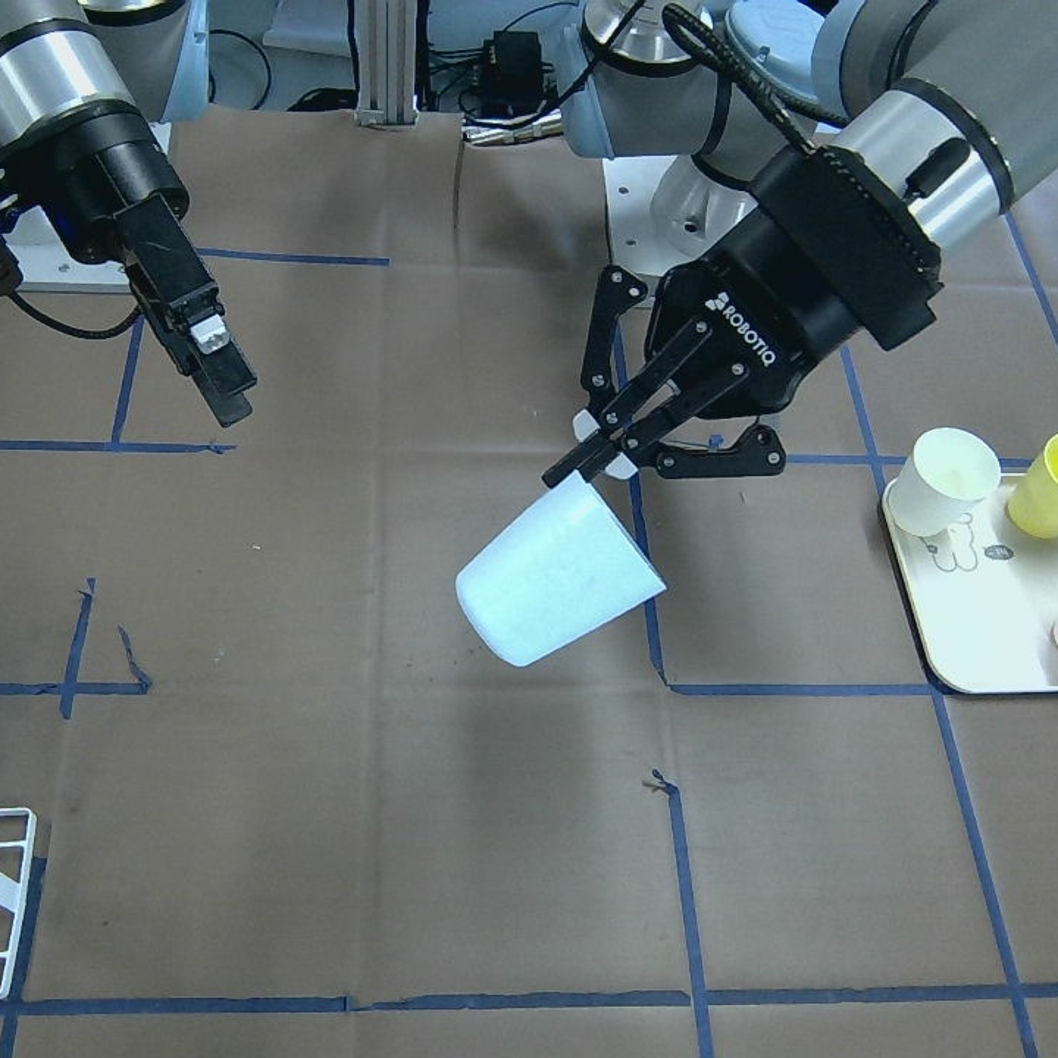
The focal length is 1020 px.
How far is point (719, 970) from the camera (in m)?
0.75
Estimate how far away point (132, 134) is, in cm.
55.4
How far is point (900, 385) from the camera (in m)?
1.04
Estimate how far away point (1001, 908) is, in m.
0.79
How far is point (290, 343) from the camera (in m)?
1.03
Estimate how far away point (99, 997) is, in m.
0.73
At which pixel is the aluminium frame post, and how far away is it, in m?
(385, 31), 1.092 m
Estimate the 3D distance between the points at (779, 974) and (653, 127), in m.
0.73
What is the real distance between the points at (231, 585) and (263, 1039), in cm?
36.3
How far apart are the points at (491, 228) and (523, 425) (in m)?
0.26
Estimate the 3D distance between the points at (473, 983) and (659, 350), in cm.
49.7
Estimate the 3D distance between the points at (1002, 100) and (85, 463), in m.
0.78
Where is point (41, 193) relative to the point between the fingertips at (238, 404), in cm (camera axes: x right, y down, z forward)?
-10.2, -11.3, -2.8
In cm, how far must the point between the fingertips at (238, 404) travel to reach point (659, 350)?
24.9
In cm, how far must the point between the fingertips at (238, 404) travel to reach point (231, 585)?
33.7
